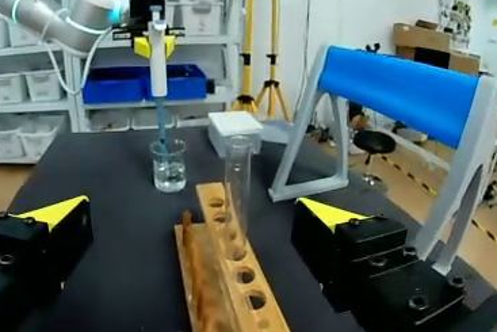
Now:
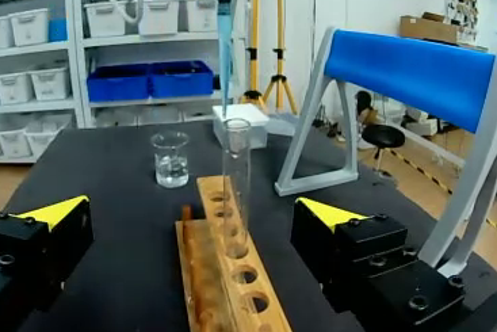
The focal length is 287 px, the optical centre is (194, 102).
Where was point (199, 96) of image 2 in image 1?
[192, 100]
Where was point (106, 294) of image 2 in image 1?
[110, 295]
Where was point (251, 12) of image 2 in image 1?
[245, 18]
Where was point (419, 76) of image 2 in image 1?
[407, 94]
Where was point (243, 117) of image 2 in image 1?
[241, 129]
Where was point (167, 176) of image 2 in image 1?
[165, 181]
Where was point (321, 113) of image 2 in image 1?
[313, 118]
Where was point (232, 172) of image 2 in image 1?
[232, 182]
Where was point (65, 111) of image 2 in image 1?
[59, 112]
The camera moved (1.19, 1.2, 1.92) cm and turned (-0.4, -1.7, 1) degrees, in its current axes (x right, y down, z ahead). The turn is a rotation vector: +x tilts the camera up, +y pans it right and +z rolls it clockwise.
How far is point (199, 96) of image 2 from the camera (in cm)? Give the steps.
Match in image 1: (192, 100)
Lens distortion: small
Corrected for the turn = (192, 100) rotated by (0.4, 1.7, -1) degrees = (200, 98)
Disparity in y = 98 − 96 = 2 px, too small to triangulate
Depth by eye ≈ 193.7 cm
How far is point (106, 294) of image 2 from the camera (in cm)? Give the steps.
Match in image 1: (110, 295)
Lens distortion: too large to triangulate
Depth by eye ≈ 25.8 cm
